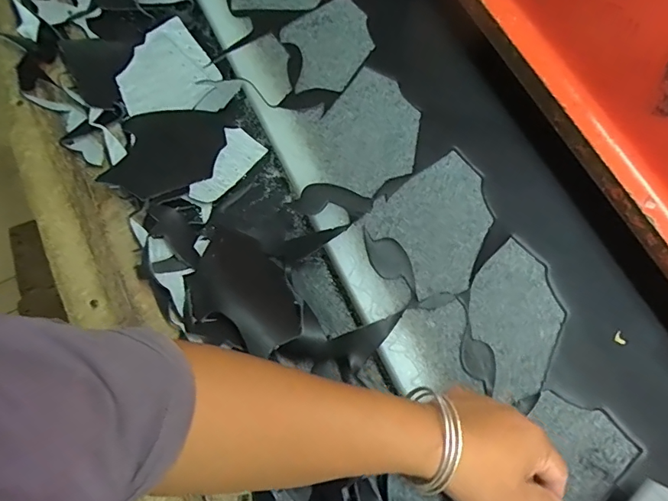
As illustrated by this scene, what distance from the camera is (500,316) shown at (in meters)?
0.412

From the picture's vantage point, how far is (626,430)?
0.382m

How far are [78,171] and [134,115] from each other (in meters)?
0.082

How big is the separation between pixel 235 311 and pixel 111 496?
203mm

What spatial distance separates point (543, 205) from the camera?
0.453 meters

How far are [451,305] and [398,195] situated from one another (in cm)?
12.0

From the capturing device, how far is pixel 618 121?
0.391 meters

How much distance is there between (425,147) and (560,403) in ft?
0.883

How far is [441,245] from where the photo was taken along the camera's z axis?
43.6 centimetres

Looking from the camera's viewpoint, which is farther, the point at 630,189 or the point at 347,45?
the point at 347,45

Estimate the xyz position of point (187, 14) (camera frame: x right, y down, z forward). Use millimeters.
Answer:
(-176, -285, 548)

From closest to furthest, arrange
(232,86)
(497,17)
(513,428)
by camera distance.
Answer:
(513,428), (497,17), (232,86)

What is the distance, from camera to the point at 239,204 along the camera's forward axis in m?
0.481

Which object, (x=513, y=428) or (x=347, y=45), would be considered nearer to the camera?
(x=513, y=428)

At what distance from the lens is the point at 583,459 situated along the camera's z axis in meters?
0.375

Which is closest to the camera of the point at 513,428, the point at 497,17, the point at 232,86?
the point at 513,428

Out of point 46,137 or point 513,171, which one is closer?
point 46,137

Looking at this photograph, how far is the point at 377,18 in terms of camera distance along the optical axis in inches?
20.43

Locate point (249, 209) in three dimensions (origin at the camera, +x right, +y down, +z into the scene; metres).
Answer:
(-0.088, -0.043, 0.476)

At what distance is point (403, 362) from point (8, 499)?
0.292 meters

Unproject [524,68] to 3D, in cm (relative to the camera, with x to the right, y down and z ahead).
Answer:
(18.0, -17.2, 43.0)

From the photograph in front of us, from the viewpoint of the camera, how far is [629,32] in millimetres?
361

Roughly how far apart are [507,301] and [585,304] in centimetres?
7.2
